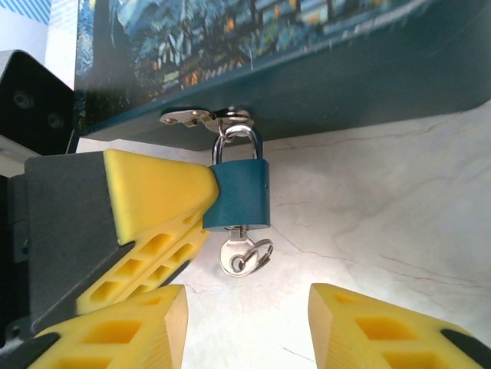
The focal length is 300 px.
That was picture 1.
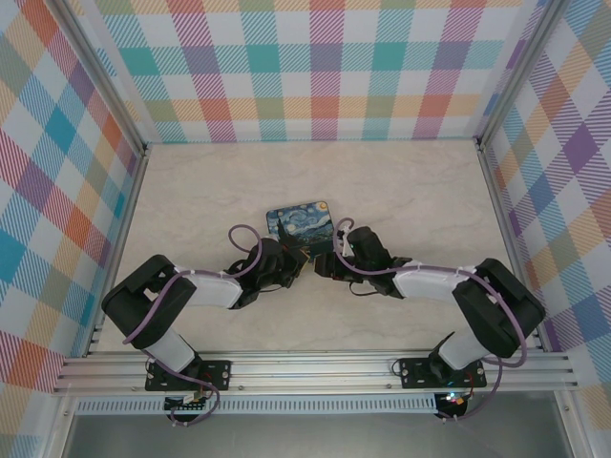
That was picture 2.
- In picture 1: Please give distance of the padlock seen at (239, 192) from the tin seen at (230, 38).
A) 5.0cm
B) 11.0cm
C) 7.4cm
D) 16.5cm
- A)
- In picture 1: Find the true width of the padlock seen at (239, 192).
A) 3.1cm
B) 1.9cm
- B)
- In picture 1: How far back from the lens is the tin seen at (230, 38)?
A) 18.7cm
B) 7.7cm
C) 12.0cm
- B)
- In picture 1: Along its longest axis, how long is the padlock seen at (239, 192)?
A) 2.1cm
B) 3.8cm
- B)
